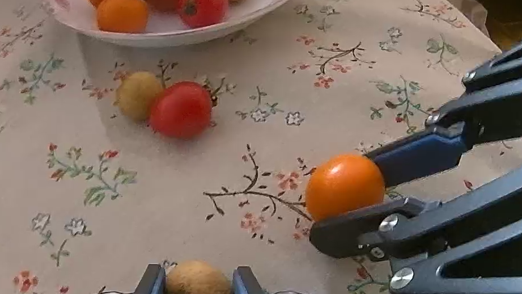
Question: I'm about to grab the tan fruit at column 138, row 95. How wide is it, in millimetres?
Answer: 20

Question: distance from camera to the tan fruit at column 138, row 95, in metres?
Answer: 0.209

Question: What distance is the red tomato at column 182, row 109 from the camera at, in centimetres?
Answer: 20.0

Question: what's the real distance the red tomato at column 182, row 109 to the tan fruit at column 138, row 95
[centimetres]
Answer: 2.6

